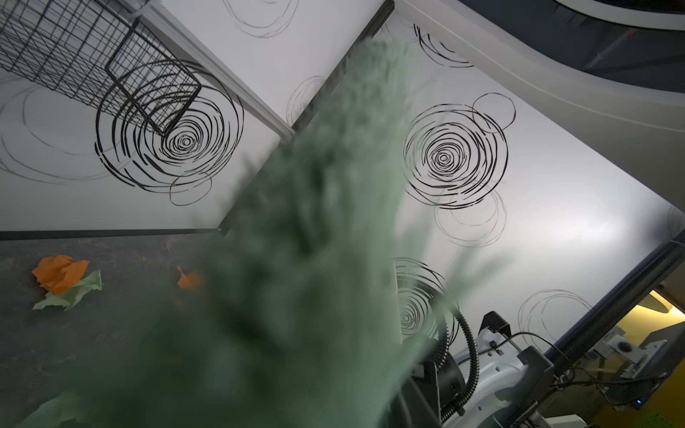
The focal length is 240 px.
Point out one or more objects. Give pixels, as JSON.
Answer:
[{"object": "blurred brush", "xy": [315, 259]}]

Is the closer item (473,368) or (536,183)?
(473,368)

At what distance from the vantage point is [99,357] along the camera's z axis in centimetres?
35.1

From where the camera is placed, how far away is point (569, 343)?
2.118ft

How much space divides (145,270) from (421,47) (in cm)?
97.2

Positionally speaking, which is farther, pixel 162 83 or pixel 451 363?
pixel 162 83

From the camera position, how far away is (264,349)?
64 mm

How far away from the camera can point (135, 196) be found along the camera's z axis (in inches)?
22.00

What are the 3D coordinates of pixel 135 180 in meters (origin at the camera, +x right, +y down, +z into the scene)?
(-0.459, -0.079, 0.536)

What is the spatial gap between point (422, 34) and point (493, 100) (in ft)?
1.005

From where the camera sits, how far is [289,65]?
2.143 ft

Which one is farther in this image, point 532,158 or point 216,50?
point 532,158

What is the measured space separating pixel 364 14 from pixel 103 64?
28.22 inches

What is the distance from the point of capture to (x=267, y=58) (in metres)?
0.584

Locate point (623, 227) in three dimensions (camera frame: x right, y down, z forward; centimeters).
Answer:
(75.6, 2.4, 63.6)

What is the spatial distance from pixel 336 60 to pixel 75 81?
663mm

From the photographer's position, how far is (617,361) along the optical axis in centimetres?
62.5

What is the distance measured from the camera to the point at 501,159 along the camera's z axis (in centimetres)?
71.2
